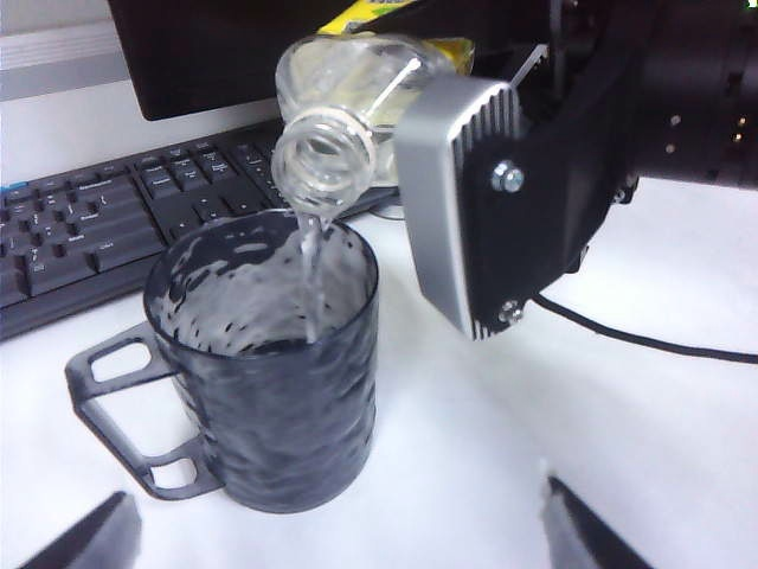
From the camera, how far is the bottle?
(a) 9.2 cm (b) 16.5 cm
b

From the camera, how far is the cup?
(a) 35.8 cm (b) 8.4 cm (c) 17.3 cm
c

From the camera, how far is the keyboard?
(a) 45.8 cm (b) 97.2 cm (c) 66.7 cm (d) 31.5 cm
d

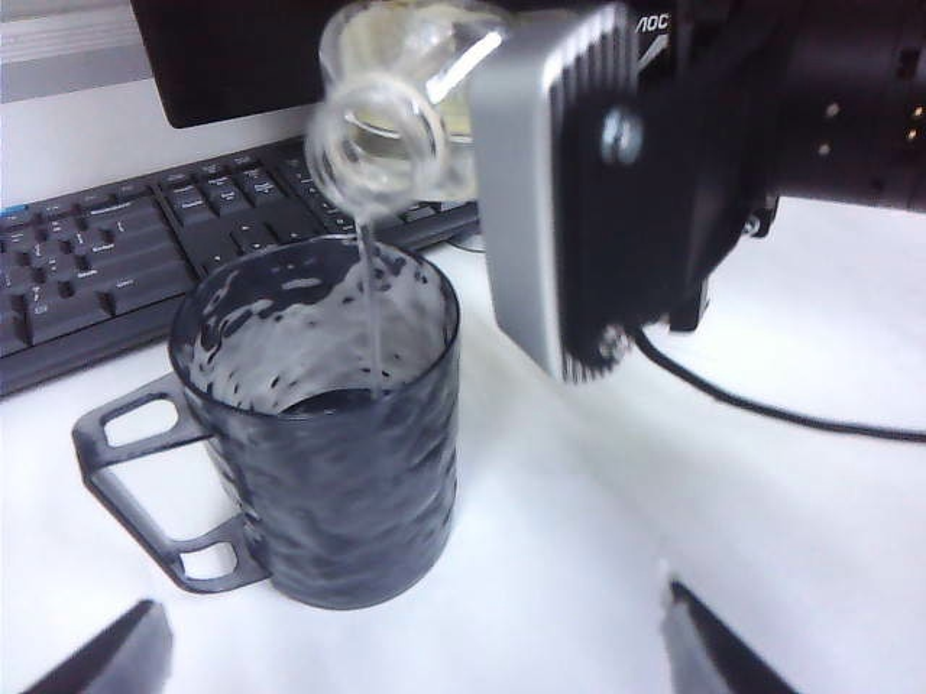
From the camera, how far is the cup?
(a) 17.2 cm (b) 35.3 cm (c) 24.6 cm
a

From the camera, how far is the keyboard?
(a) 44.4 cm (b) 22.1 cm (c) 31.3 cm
c

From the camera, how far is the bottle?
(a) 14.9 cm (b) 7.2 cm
a

